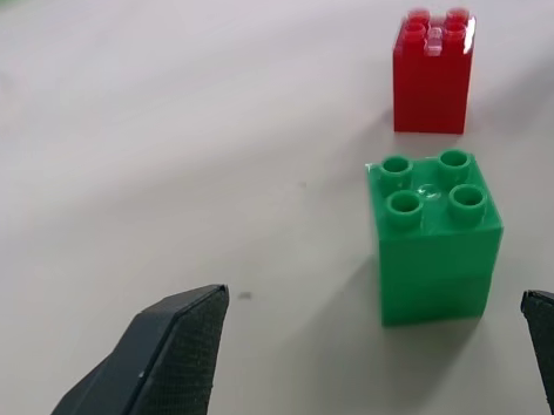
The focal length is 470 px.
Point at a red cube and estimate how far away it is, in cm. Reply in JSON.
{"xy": [434, 69], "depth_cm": 18.5}
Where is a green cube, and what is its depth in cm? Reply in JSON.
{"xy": [434, 238], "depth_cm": 11.8}
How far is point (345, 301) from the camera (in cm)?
14.6
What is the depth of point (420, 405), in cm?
11.9
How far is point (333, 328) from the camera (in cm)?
14.0
